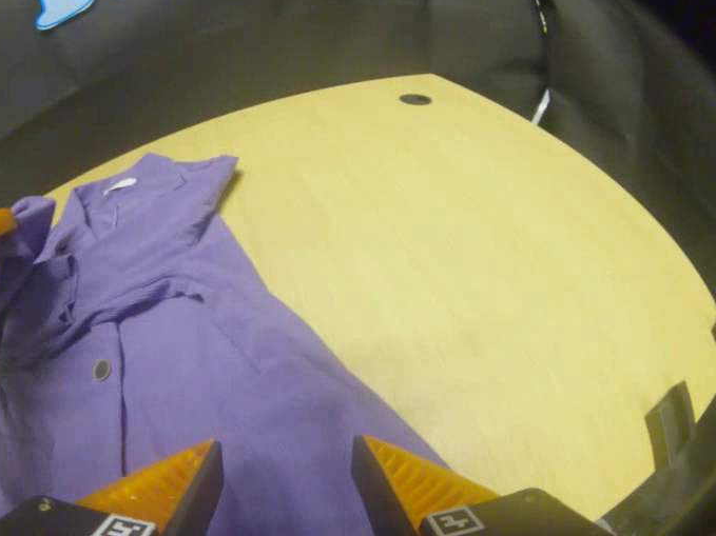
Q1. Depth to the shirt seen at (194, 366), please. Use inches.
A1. 8.9 in.

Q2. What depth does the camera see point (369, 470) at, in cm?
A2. 11.4 cm.

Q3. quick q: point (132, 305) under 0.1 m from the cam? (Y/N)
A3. N.

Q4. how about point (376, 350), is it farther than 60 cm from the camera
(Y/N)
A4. N.

